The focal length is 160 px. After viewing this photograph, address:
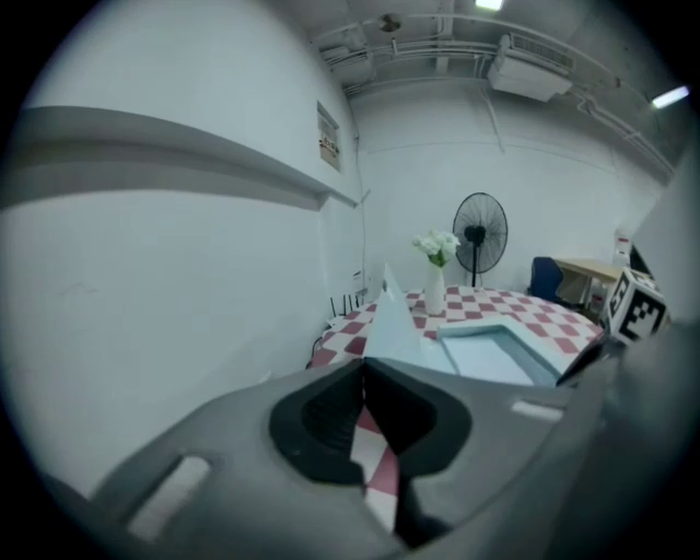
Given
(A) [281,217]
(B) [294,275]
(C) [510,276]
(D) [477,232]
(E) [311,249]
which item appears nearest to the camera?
(A) [281,217]

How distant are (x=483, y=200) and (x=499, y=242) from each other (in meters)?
0.434

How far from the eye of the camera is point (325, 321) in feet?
4.460

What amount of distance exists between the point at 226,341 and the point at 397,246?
5.721ft

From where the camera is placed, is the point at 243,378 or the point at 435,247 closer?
the point at 435,247

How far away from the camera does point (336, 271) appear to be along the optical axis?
1.397 metres

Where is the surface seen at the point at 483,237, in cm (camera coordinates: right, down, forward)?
(122.6, -38.8, 134.5)

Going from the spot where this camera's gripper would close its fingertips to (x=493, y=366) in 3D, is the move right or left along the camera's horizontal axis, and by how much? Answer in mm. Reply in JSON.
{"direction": "right", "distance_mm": 300}

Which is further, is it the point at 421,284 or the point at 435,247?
the point at 421,284

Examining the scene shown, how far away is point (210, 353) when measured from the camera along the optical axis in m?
0.482

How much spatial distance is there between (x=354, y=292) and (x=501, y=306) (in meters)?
1.363

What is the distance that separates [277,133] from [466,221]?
1.643 meters

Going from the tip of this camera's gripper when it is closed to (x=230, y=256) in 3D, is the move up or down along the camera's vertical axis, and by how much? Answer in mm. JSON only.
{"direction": "up", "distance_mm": 145}

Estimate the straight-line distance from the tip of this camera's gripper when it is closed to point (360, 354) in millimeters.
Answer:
338

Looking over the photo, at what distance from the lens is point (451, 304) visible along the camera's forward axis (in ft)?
2.129

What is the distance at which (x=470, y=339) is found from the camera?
15.33 inches

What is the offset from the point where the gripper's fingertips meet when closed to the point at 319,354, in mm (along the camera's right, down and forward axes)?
(-112, 163, 324)

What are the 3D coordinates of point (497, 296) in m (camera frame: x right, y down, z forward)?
(0.664, 0.090, 0.644)

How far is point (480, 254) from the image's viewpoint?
1.423 metres

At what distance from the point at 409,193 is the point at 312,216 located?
44.63 inches

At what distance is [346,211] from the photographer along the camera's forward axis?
157.6cm

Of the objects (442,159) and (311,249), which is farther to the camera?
(442,159)

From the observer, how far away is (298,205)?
103.9cm

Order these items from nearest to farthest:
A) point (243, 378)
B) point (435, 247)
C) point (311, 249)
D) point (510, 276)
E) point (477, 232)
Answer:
point (435, 247)
point (243, 378)
point (311, 249)
point (477, 232)
point (510, 276)

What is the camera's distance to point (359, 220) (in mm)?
1850

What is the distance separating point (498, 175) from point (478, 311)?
1.857m

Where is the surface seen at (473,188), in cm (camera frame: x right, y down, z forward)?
(126.8, -97.7, 145.7)
